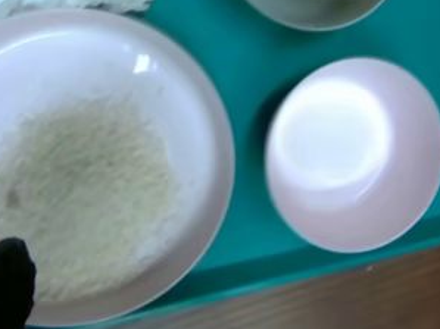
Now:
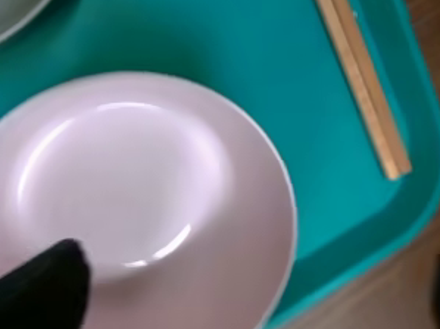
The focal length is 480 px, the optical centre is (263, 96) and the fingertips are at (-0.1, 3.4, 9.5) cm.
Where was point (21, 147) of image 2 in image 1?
[303, 91]
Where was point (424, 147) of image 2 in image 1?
out of view
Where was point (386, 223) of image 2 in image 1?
out of view
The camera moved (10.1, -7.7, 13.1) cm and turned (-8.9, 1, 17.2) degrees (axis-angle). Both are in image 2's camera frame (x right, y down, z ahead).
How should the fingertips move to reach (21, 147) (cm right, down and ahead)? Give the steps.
Match in image 1: (303, 91)
Lens distortion: small
Without the rotation = (303, 91) rotated by (8.9, -1, -17.2) degrees = (281, 6)
Parallax in x = 281 − 21 = 260 px
Pixels from centre = 281 − 263 = 18 px
Depth = (focal length × move right − pixels from centre × move ahead) / parallax = (480 × 10.1 − 18 × 13.1) / 260 = (4848 − 235.8) / 260 = 4612.2 / 260 = 17.7 cm
Right of the camera = (x − centre x) × depth / focal length = (21 − 263) × 17.7 / 480 = -8.9 cm
Down from the camera = (y − centre y) × depth / focal length = (147 − 96) × 17.7 / 480 = 1.9 cm
Offset = (right, down, depth) − fingertips = (-8.9, 1.9, 17.7) − (-0.1, 3.4, 9.5) = (-8.8, -1.5, 8.2) cm
Between the fingers? no
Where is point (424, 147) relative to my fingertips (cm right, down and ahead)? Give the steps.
Match in image 1: out of view, so can't triangulate
Estimated depth ≈ 24.1 cm
Right of the camera = (x − centre x) × depth / focal length = (424 − 263) × 24.1 / 480 = 8.1 cm
Down from the camera = (y − centre y) × depth / focal length = (147 − 96) × 24.1 / 480 = 2.6 cm
Offset = (right, down, depth) − fingertips = (8.1, 2.6, 24.1) − (-0.1, 3.4, 9.5) = (8.2, -0.8, 14.6) cm
Between the fingers? no
